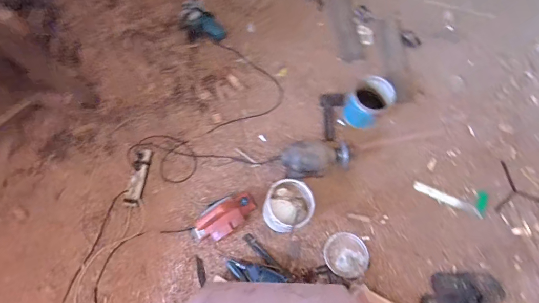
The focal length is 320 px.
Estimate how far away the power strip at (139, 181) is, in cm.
137.6
